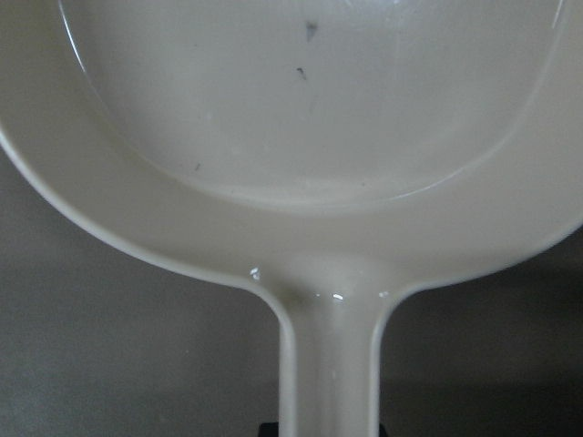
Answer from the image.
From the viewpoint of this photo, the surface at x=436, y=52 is eighteen centimetres away.
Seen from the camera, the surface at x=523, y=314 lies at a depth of twenty-two centimetres.
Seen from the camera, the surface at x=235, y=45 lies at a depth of seventeen centimetres.
